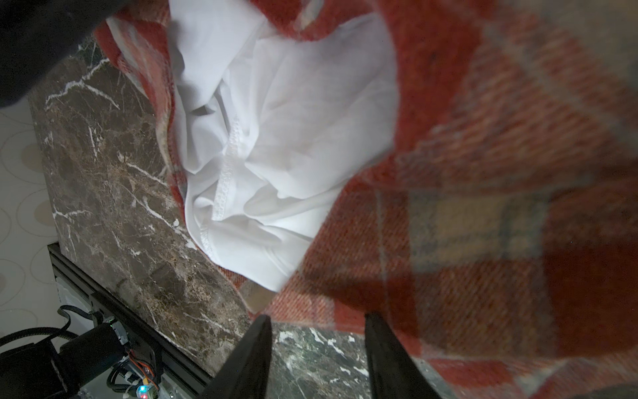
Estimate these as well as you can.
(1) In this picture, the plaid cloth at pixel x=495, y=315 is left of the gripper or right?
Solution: Easy: right.
